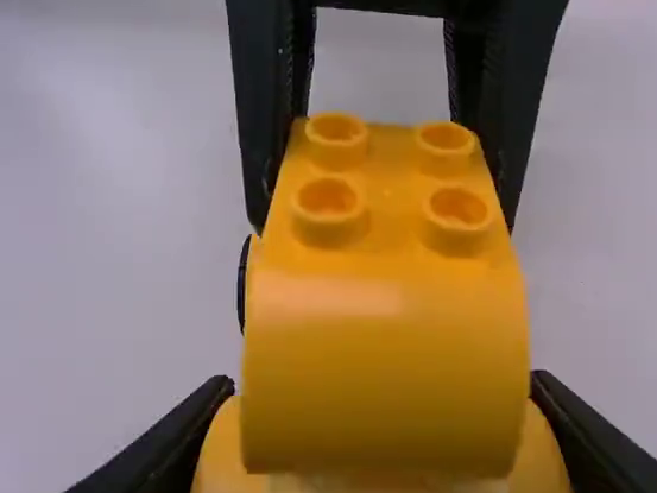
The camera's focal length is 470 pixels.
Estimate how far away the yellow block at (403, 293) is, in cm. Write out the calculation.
Actual size ≈ 3.3 cm
Edge pixels: (247, 292), (523, 295)
Size in the image = √((523 - 247)² + (295 - 292)²) = 276 px
Distance = focal length · actual size / size in the image = 470 · 3.3 / 276 = 5.6 cm
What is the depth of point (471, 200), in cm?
6.7
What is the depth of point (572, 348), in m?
0.122
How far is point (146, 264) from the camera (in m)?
0.137
